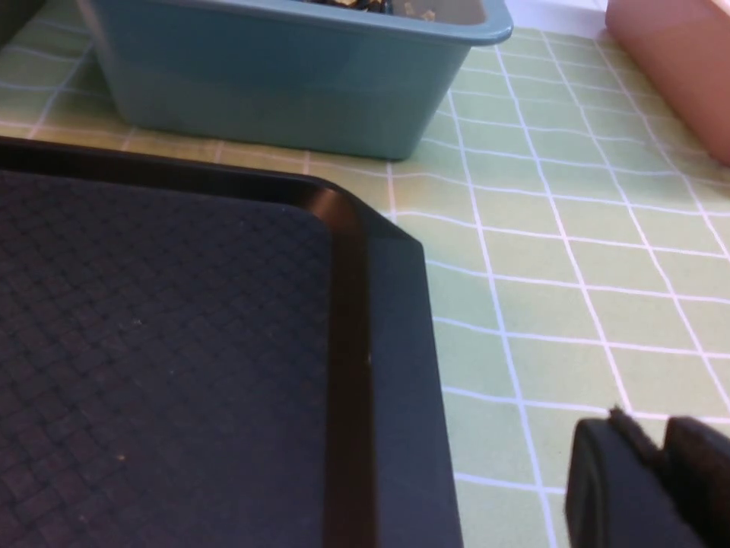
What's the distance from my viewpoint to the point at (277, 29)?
323 millimetres
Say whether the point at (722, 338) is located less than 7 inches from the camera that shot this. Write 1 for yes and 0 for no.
0
